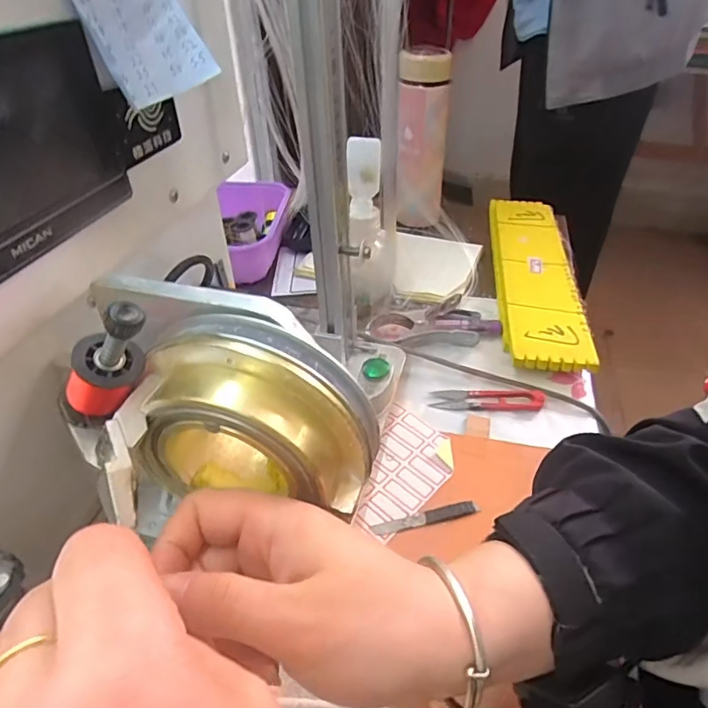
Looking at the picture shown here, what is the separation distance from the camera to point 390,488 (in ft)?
1.308

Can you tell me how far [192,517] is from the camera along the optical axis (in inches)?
8.71

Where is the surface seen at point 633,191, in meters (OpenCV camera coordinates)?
(0.871, -0.506, 1.499)

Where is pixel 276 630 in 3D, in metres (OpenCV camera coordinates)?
(-0.026, 0.095, 0.183)

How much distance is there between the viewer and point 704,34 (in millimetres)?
1109

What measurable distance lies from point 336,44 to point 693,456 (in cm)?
31.1

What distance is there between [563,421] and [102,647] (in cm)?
40.4

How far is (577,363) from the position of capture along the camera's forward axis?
0.464 meters

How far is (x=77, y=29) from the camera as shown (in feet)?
0.748

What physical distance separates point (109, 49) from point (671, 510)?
34.3cm

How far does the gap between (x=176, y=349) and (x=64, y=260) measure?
0.275 feet

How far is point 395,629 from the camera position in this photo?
188 mm

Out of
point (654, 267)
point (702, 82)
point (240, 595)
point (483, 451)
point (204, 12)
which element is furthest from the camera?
point (654, 267)

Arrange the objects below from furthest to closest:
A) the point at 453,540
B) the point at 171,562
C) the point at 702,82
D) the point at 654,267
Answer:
the point at 654,267 > the point at 702,82 > the point at 453,540 > the point at 171,562

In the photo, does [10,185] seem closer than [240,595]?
No

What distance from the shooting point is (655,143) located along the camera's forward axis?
1.413 m

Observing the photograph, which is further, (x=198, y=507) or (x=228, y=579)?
(x=198, y=507)

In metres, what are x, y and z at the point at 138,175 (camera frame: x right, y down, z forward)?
(-0.117, -0.098, 0.283)

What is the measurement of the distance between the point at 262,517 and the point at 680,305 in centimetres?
187.8

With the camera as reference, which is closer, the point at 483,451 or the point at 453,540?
the point at 453,540

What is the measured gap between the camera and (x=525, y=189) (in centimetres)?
161.6

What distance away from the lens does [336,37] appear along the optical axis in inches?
12.11

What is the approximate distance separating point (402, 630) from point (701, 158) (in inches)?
71.69
